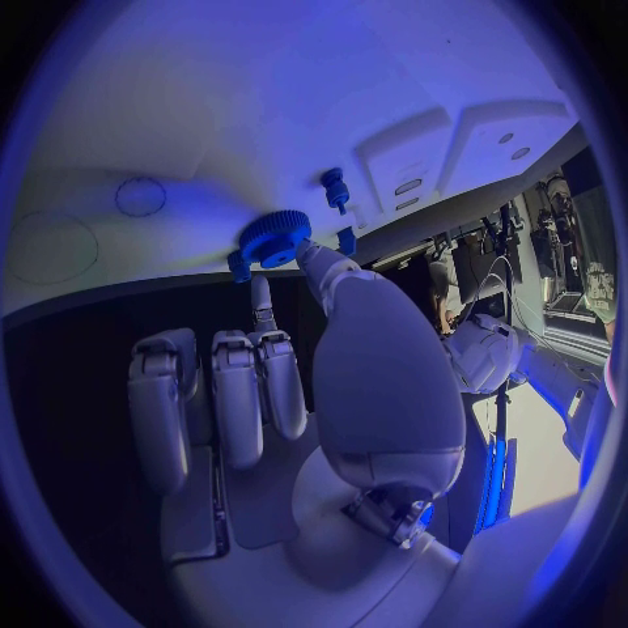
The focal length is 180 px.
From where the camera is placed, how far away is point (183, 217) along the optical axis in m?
0.079

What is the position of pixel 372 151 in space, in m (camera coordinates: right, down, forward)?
(0.034, -0.070, 0.076)

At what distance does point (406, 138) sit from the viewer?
66mm

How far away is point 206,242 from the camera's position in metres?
0.114

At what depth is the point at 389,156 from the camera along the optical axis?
0.077 metres

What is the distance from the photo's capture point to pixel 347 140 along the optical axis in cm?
7.2

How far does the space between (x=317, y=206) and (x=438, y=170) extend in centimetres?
10.1

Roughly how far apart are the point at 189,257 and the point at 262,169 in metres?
0.090

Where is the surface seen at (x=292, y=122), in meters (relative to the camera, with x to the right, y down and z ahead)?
(-0.007, -0.061, 0.055)

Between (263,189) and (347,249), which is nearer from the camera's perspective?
(263,189)

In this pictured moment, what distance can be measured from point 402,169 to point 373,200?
0.054 meters

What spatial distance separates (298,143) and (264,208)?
0.158 feet

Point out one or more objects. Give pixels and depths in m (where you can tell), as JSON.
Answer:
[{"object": "small blue peg", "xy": [335, 187], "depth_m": 0.094}, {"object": "board", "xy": [157, 118]}, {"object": "gear", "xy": [275, 238], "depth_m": 0.127}]

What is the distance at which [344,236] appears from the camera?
0.657 ft

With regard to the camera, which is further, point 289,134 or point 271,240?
point 271,240

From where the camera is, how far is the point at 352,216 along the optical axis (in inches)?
6.63

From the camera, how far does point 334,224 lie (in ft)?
0.578

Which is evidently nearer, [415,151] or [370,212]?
[415,151]
